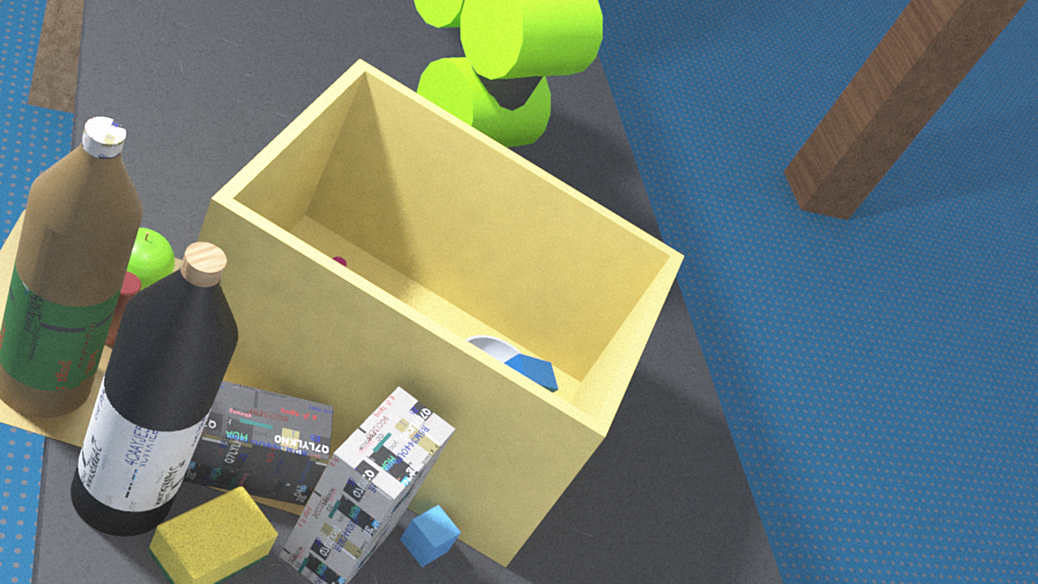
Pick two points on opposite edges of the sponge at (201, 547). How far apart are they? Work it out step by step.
Actual size ≈ 9.6 cm
Endpoints: (161, 569), (263, 514)
Apparent size = √((263 - 161)² + (569 - 514)²) = 116 px
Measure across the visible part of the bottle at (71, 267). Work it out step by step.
Actual size ≈ 8.5 cm
Endpoints: (17, 252), (122, 282)
Apparent size = √((122 - 17)² + (282 - 252)²) = 109 px
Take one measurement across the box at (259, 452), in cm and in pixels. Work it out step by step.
Actual size ≈ 9.7 cm
Endpoints: (250, 494), (273, 393)
Apparent size = √((273 - 250)² + (494 - 393)²) = 104 px
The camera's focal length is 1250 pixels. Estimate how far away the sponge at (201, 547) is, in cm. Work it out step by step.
Distance from the camera = focal length · actual size / apparent size = 1250 · 9.6 / 116 = 103.4 cm
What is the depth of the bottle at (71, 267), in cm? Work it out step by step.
Distance from the camera = focal length · actual size / apparent size = 1250 · 8.5 / 109 = 97.5 cm
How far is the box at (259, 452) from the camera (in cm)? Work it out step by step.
Distance from the camera = focal length · actual size / apparent size = 1250 · 9.7 / 104 = 116.6 cm
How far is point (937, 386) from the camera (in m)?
3.408
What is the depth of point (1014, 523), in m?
3.139
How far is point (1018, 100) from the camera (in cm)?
500.2
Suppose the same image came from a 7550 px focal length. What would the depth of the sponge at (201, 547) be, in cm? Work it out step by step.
Distance from the camera = focal length · actual size / apparent size = 7550 · 9.6 / 116 = 624.8 cm
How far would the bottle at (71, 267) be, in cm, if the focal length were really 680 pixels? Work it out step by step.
Distance from the camera = focal length · actual size / apparent size = 680 · 8.5 / 109 = 53.0 cm
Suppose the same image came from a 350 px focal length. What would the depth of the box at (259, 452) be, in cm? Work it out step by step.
Distance from the camera = focal length · actual size / apparent size = 350 · 9.7 / 104 = 32.6 cm
